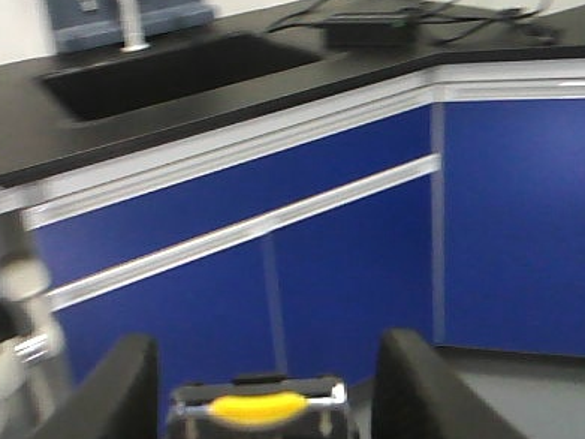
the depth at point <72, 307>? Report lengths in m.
Roughly 1.213 m
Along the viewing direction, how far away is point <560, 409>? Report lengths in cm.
Roughly 164.1 cm
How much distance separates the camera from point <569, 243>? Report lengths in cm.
Roughly 154.4 cm
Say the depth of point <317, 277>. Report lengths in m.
Roughly 1.477 m
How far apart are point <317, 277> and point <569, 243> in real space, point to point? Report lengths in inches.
Roughly 20.7 in
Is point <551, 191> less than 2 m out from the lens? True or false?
True
